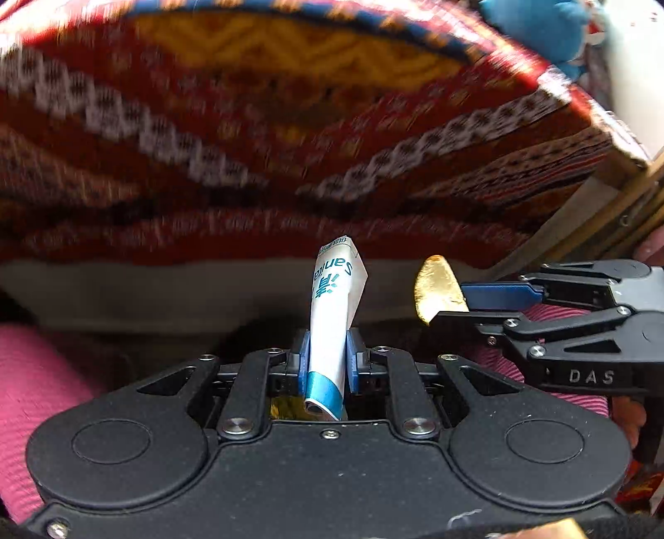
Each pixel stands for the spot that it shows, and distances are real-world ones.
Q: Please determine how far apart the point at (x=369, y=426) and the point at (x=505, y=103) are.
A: About 243mm apart.
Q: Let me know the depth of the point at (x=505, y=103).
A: Maybe 192mm.
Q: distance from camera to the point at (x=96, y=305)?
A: The camera is 440mm from the point at (x=96, y=305).
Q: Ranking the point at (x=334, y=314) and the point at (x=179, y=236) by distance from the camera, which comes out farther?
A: The point at (x=179, y=236) sits farther back.
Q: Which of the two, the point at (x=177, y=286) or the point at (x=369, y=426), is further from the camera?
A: The point at (x=177, y=286), I'd say.
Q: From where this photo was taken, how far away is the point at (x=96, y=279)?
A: 379mm, roughly.
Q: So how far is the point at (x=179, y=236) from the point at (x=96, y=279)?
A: I get 245mm.
